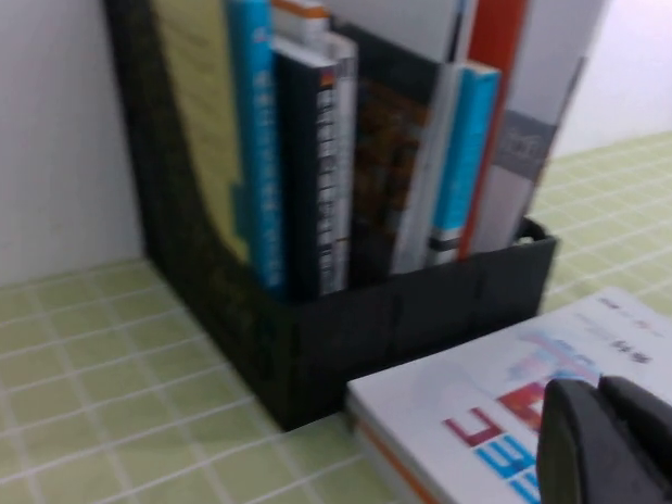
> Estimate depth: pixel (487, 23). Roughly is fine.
16in.
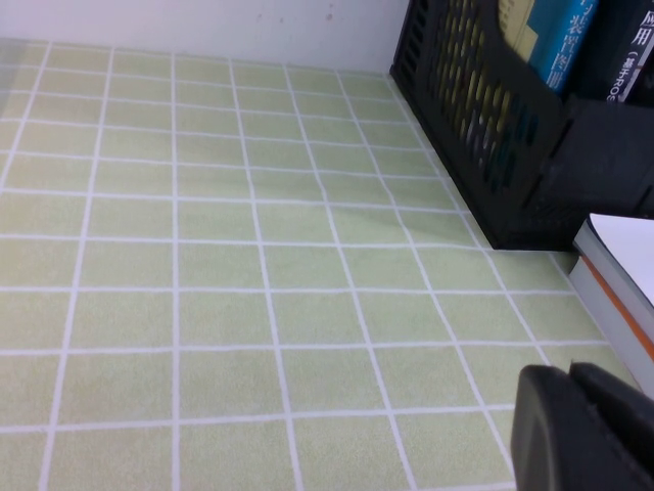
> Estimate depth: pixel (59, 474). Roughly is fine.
9in.
